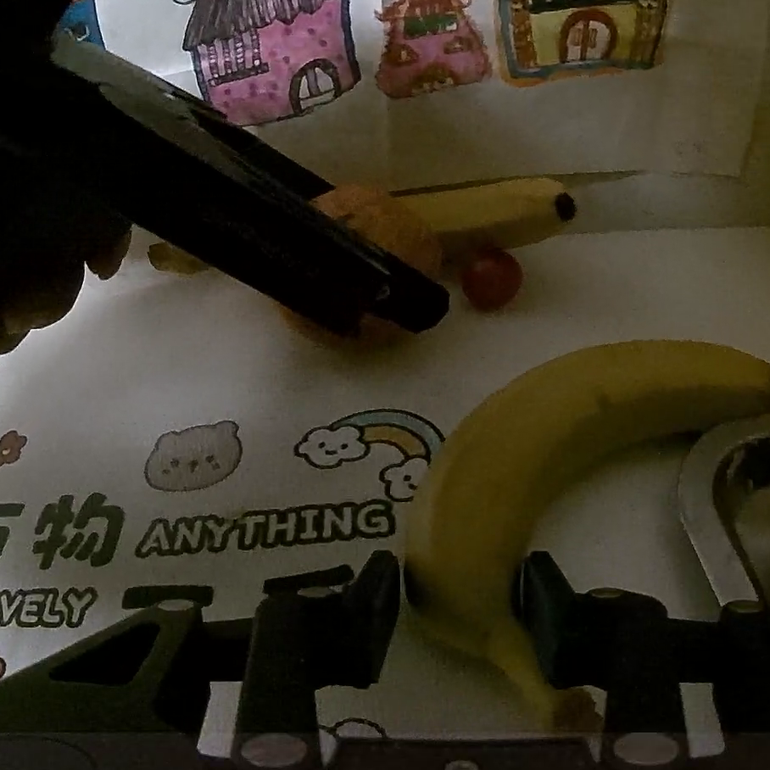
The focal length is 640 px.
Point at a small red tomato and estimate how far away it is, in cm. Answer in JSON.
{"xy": [494, 276], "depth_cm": 26.3}
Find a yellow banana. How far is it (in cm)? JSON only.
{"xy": [518, 211], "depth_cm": 24.0}
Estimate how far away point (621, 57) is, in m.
0.255
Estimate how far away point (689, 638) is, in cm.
9.1
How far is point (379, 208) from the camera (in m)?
0.224
